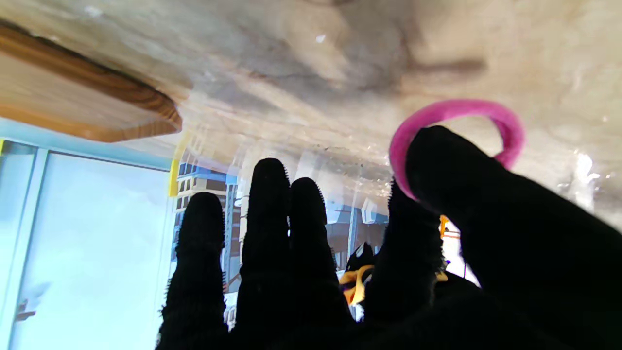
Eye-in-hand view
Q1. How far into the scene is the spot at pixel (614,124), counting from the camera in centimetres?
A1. roughly 10.8 cm

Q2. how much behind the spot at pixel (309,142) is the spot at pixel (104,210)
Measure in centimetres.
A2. roughly 17.7 cm

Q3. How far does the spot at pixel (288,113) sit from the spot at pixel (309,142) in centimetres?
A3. roughly 5.4 cm

